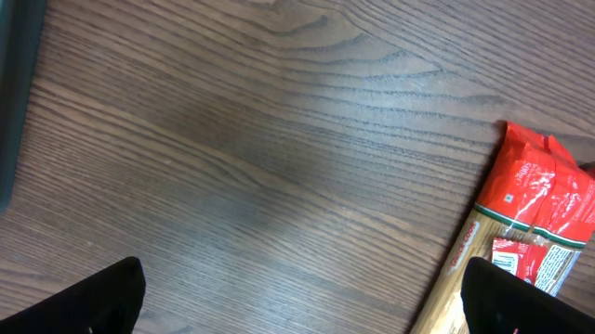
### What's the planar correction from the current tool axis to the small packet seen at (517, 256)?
0.157 meters to the right and 0.079 meters down

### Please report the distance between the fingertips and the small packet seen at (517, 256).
0.199 meters

